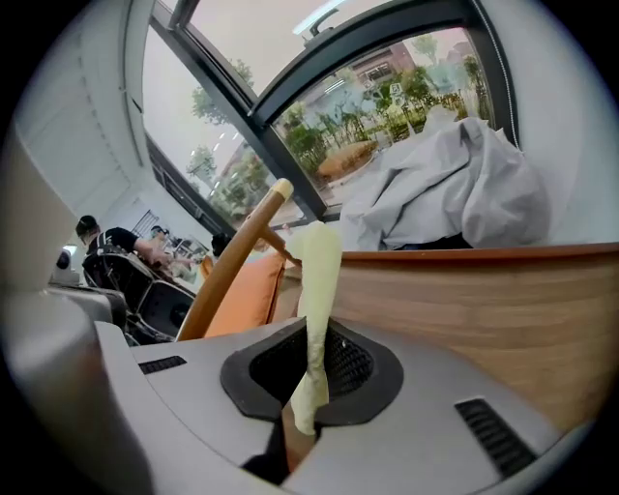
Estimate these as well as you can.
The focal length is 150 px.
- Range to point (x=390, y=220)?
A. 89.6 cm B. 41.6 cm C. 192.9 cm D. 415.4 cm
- B
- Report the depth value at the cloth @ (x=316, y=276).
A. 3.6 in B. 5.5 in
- A
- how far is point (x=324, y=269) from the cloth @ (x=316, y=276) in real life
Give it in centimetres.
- 0.7 cm
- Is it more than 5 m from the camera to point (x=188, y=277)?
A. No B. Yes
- A
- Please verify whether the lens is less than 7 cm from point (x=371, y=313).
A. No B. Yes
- A
